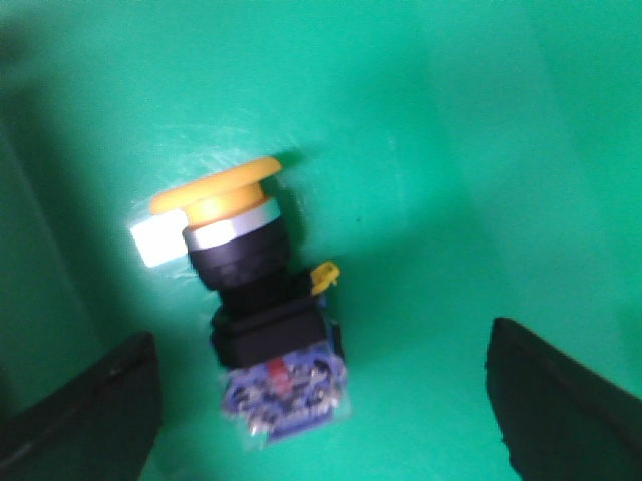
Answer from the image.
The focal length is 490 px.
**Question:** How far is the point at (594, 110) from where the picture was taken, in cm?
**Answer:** Around 16.9 cm

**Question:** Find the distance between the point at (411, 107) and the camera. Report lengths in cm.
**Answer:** Around 16.7 cm

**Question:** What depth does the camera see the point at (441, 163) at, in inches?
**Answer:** Around 6.7 in

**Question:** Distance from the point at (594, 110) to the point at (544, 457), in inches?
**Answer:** Around 4.9 in

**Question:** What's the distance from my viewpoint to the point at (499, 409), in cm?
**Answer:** Around 11.1 cm

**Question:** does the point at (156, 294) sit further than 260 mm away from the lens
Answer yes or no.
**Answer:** No

